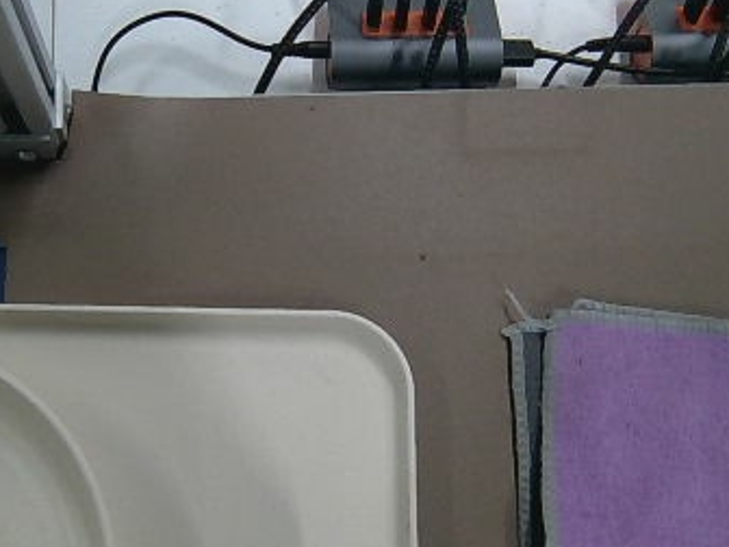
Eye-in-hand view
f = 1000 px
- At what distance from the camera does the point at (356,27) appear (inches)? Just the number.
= 21.7
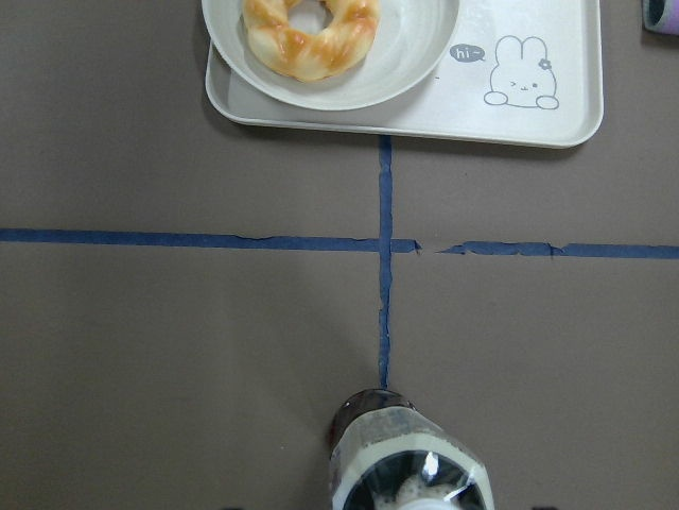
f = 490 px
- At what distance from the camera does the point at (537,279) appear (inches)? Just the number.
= 14.5
